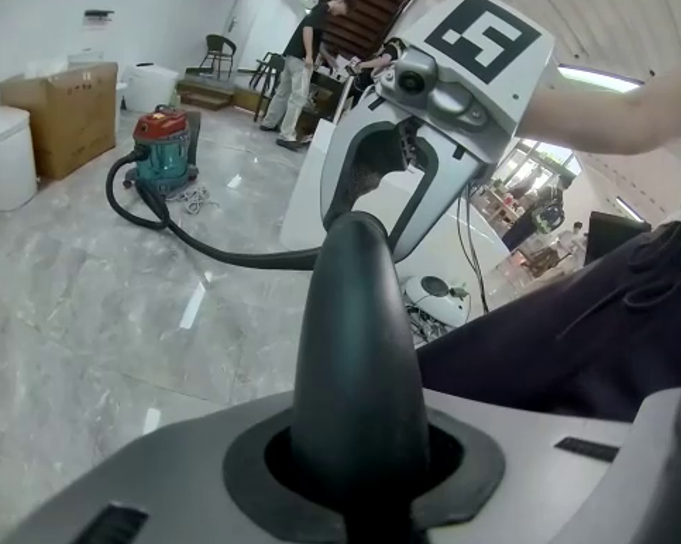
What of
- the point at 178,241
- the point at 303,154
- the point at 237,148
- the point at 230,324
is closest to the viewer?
the point at 230,324

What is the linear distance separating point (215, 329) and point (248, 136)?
86.03 inches

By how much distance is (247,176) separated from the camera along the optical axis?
1501 millimetres

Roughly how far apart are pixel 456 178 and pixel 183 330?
0.91 metres

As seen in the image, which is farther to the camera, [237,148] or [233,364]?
[237,148]

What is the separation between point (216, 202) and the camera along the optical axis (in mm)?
1188

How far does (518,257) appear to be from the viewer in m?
3.72

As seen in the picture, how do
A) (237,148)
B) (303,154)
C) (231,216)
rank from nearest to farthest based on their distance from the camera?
(231,216) → (237,148) → (303,154)

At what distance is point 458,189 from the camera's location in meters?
0.13

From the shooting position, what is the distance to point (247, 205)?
1.29 metres

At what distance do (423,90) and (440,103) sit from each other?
1.6 centimetres

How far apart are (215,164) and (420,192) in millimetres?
1834

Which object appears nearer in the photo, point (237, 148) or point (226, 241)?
point (226, 241)

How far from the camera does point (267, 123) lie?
2.27 m

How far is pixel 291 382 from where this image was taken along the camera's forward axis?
73.8cm

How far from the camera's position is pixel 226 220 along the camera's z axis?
3.702 ft

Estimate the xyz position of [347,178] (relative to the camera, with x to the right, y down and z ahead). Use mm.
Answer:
(5, -74, 161)

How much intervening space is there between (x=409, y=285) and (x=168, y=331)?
1.23m

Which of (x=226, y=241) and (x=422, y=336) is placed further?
(x=422, y=336)

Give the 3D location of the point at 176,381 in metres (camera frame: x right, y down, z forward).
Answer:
(-0.549, 0.355, 0.569)

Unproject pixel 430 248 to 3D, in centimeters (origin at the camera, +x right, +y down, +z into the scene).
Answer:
(55.7, -14.8, 125.2)

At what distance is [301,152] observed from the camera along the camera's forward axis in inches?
88.76

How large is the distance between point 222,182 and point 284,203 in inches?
18.07
